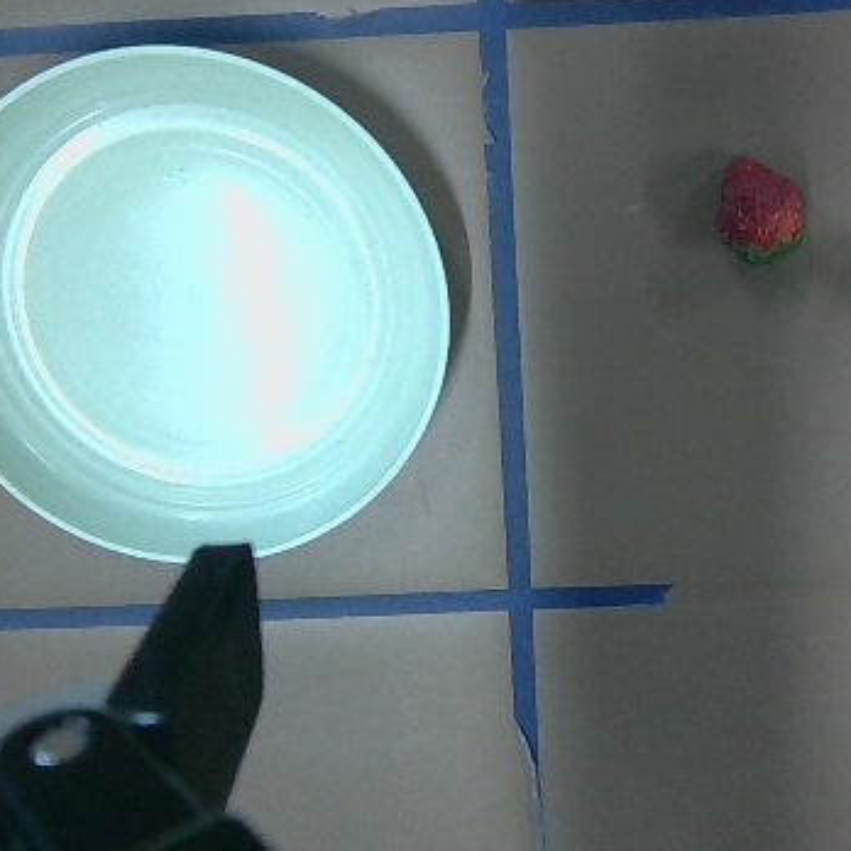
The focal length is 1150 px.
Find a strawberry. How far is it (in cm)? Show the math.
Location: (759, 204)
Edges: (762, 165), (762, 262)
Apparent span = 262 − 165 = 97 px
Real span ≈ 3.5 cm
Distance = focal length × real span ÷ apparent span = 1150 × 3.5 ÷ 97 = 41.5 cm
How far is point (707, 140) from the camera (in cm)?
42.6
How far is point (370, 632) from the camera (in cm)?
48.1
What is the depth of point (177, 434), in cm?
45.0
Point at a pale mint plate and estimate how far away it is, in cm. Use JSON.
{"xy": [184, 284], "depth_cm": 43.5}
